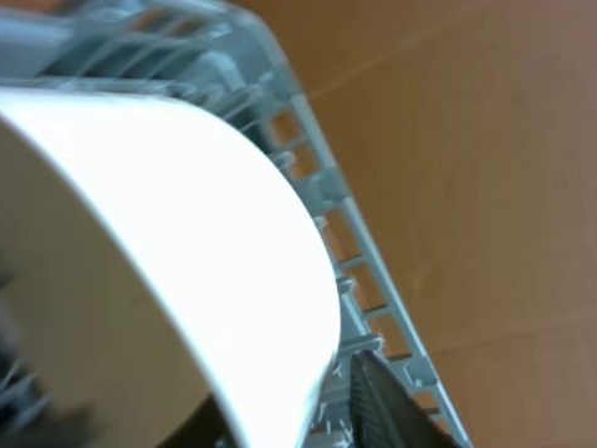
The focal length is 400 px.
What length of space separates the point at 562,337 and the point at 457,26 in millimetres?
369

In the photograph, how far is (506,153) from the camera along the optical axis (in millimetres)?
415

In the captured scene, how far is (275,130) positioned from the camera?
329mm

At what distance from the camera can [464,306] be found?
0.490m

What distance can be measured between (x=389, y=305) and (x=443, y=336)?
0.221 metres

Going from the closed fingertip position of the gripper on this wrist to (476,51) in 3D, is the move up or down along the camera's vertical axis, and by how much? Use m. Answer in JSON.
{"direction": "up", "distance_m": 0.204}

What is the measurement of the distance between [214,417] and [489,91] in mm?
427

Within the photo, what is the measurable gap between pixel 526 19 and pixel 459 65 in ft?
0.221

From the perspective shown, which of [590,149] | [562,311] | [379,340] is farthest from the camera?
[562,311]

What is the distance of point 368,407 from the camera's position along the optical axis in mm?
71

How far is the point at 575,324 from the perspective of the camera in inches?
17.82

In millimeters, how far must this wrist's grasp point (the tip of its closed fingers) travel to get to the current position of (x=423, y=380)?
303

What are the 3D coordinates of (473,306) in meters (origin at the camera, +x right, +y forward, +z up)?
(0.213, 0.486, -0.101)

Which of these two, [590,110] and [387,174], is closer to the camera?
[590,110]

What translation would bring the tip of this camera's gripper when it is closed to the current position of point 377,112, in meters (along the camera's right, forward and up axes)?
(0.086, 0.351, 0.158)

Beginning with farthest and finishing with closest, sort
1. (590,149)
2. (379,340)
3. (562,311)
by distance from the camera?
(562,311), (590,149), (379,340)

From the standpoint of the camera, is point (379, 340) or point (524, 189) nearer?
point (379, 340)

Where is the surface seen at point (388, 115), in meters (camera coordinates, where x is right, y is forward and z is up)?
(0.100, 0.443, 0.120)

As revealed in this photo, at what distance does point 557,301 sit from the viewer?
0.452 meters

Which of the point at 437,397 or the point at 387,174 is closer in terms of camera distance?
the point at 437,397

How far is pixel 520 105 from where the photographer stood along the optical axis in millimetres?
394

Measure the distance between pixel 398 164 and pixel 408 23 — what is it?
14.6cm

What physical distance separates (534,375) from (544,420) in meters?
0.068

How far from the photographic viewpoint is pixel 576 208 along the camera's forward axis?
412 millimetres

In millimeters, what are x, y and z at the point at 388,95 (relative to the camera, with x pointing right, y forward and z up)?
(98, 436, 140)

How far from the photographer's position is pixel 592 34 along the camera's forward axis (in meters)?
0.349
